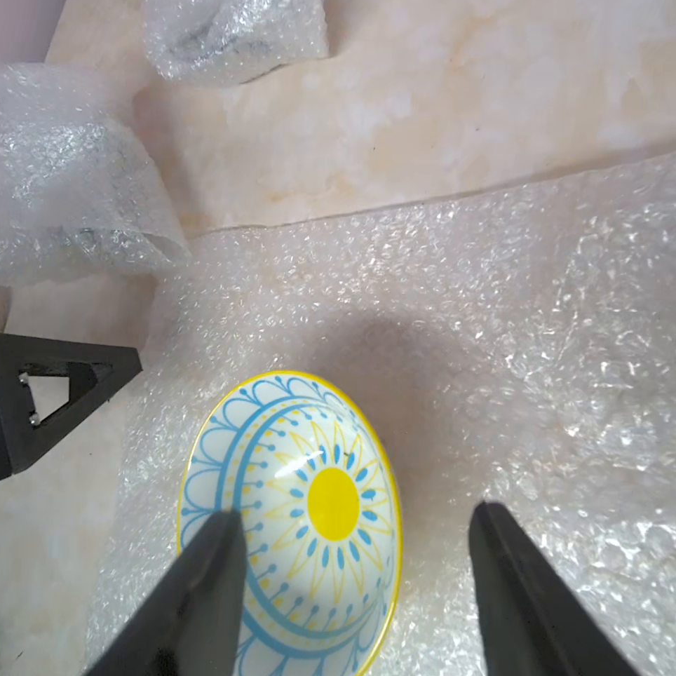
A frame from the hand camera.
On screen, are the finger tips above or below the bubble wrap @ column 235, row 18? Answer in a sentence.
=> The finger tips appear below the bubble wrap @ column 235, row 18 in the image.
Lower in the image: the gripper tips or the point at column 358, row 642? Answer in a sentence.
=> In the image, the point at column 358, row 642 appears lower than the gripper tips.
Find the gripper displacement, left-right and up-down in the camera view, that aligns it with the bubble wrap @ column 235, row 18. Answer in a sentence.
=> To aim the arm at the bubble wrap @ column 235, row 18, jog it 8.0 cm to the left and 8.7 cm up.
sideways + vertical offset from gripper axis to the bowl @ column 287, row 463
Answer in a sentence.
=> Aligning the claw with the bowl @ column 287, row 463 in the end effector's frame takes 3.9 cm to the left and 10.7 cm down.
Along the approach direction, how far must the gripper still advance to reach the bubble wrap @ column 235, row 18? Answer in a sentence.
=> The fingertips would come level with the bubble wrap @ column 235, row 18 after a forward move of 27.0 cm.
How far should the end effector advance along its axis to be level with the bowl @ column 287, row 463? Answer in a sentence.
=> Moving straight along its axis, the tool tip reaches the level of the bowl @ column 287, row 463 after 11.6 cm.
